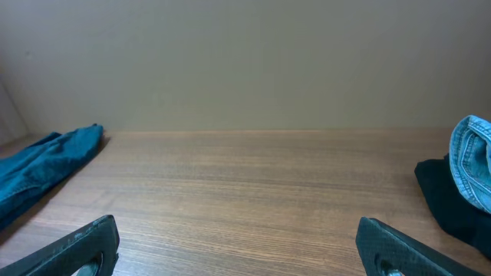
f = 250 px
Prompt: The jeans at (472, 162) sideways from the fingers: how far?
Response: 268 mm right

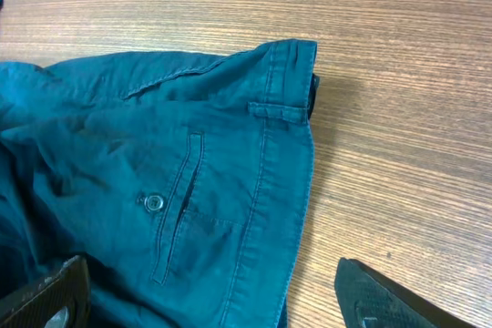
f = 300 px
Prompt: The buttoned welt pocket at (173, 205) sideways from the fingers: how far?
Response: 38 mm left

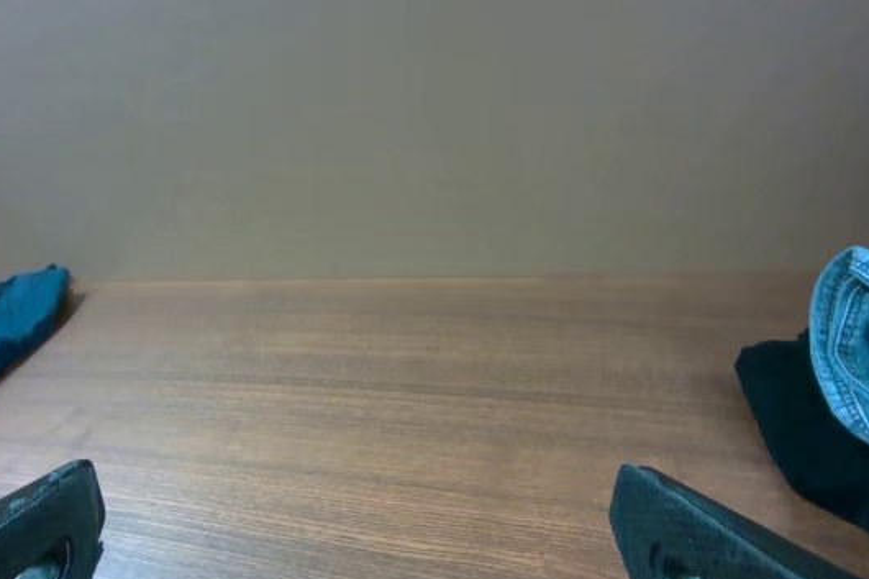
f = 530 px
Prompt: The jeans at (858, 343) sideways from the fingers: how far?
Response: 267 mm right

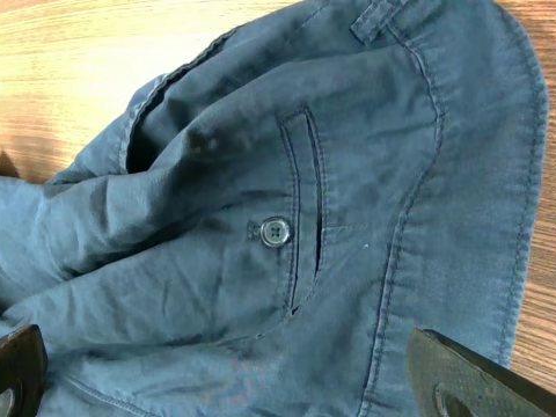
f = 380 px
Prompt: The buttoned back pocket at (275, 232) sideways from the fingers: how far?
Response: 21 mm right

